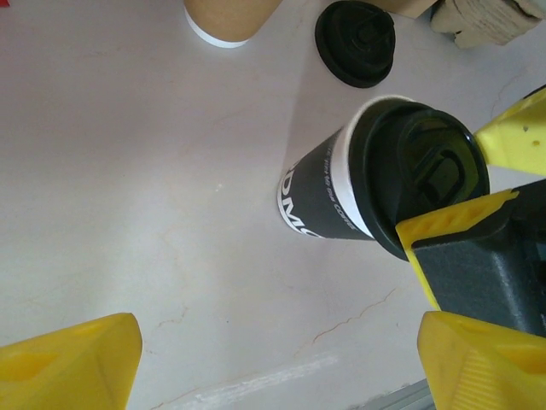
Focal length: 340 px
Q: To bring the camera into contact with one of the black lid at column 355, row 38 or the cup, which needs less travel?
A: the cup
Q: Suppose the right side of the image were blacked out. Would the black lid be hidden?
A: yes
Q: For a time-of-flight sensor at the lens, would the cup or the black lid return its echo later? Answer the black lid or the cup.
A: the black lid
